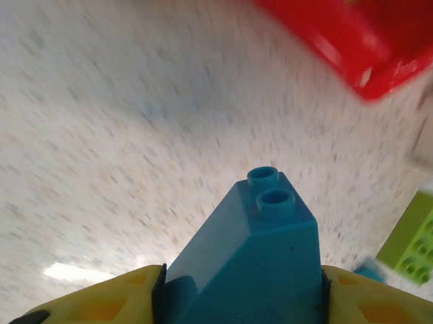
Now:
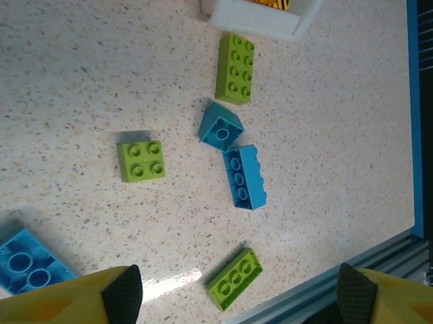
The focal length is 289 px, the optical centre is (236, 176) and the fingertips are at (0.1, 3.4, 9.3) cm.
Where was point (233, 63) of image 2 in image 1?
[426, 236]
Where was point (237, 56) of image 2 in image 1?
out of view
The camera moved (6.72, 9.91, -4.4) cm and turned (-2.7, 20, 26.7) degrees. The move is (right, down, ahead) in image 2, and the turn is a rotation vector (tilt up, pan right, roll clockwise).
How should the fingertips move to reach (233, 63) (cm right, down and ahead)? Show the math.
In image 1: (426, 236)
Lens distortion: small
Without the rotation = (426, 236) rotated by (2.7, -20, -26.7) degrees = (309, 158)
Disparity in y = 158 - 63 = 95 px
Pixels from centre = 158 - 176 = -18 px
Depth = (focal length × move down - pixels from centre × move ahead) / disparity = (289 × 9.91 - (-18) × (-4.4)) / 95 = (2863.99 - 79.2) / 95 = 2784.79 / 95 = 29.3 cm
Right of the camera = (x - centre x) × depth / focal length = (233 - 236) × 29.3 / 289 = -0.3 cm
Down from the camera = (y - centre y) × depth / focal length = (63 - 176) × 29.3 / 289 = -11.5 cm
From the fingertips = (right, down, depth) - fingertips = (-0.3, -11.5, 29.3) - (0.1, 3.4, 9.3) = (-0.4, -14.9, 20.0) cm
Would the fingertips close on that exact spot? no
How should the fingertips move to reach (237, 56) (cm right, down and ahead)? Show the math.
In image 1: out of view, so can't triangulate
Depth ≈ 28.7 cm
Right of the camera ≈ 0.1 cm
Down from the camera ≈ -12.1 cm
From the fingertips = (right, down, depth) - fingertips = (0.1, -12.1, 28.7) - (0.1, 3.4, 9.3) = (0.0, -15.5, 19.4) cm
Would the fingertips close on that exact spot? no
